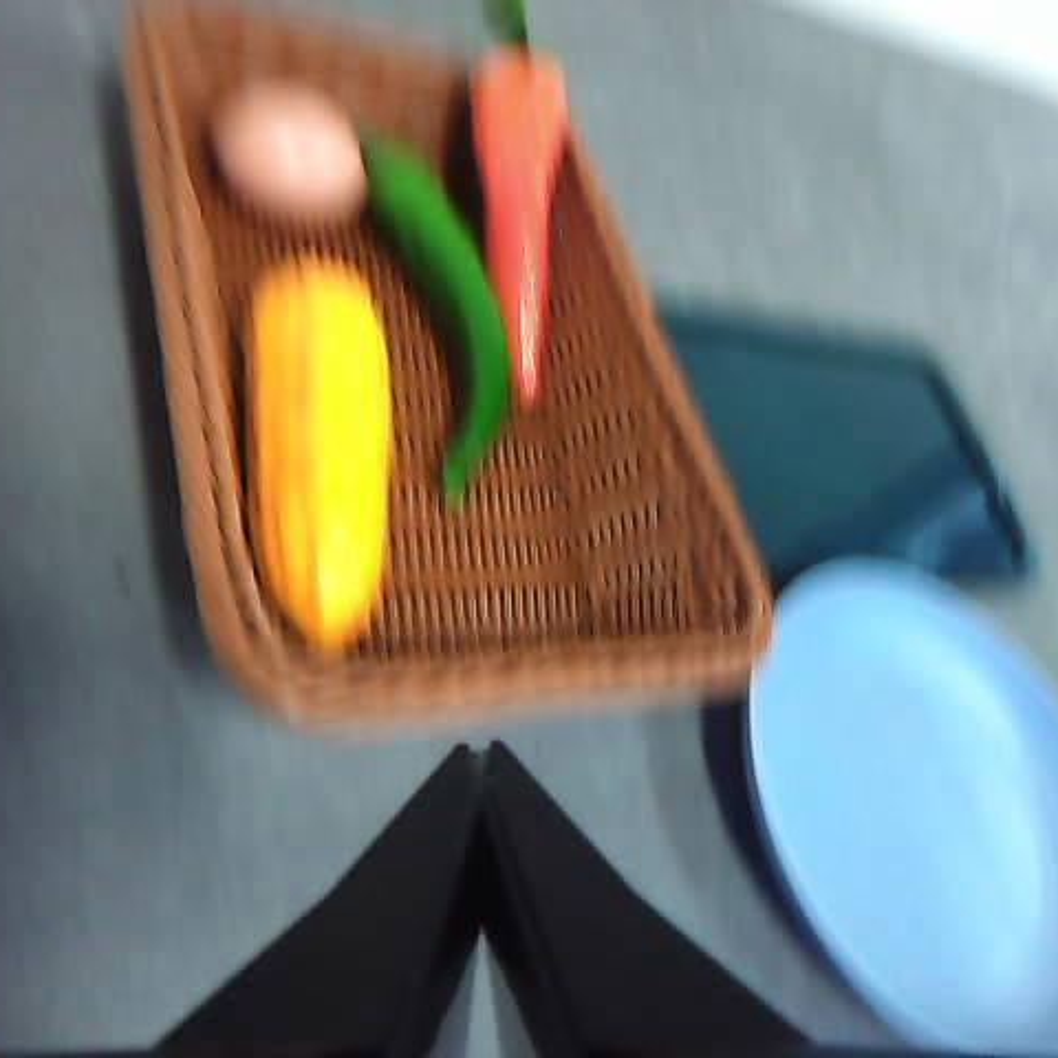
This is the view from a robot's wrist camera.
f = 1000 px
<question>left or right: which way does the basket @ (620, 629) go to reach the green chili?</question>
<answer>left</answer>
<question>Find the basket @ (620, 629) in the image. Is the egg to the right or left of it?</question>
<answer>left</answer>
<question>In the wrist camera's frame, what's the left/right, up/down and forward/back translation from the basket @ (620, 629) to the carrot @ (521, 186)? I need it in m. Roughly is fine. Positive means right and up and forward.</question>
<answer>(-0.03, +0.18, +0.05)</answer>
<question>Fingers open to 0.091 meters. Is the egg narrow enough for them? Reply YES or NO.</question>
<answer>YES</answer>
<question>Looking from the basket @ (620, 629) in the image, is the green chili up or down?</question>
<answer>up</answer>
